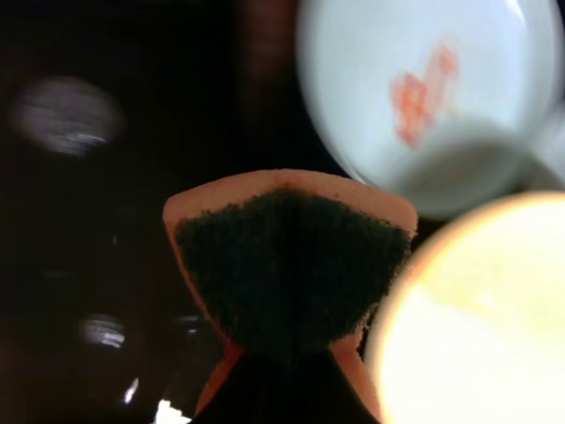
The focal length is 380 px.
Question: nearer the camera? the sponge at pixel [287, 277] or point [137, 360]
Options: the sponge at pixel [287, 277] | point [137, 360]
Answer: the sponge at pixel [287, 277]

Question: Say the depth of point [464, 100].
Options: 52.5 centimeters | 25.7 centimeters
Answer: 25.7 centimeters

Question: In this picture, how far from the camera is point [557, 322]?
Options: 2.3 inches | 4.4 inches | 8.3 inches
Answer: 8.3 inches

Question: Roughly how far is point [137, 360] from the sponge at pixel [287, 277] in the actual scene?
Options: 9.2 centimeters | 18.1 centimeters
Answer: 18.1 centimeters

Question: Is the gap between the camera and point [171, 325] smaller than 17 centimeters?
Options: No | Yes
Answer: No

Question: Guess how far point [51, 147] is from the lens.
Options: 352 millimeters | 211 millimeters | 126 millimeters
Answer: 211 millimeters

